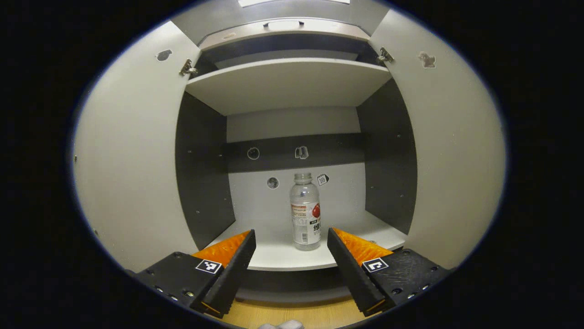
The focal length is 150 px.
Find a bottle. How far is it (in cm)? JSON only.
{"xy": [305, 204], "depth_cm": 26.9}
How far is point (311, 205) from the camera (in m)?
0.269
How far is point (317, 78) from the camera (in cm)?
27.8
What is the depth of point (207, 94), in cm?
27.6
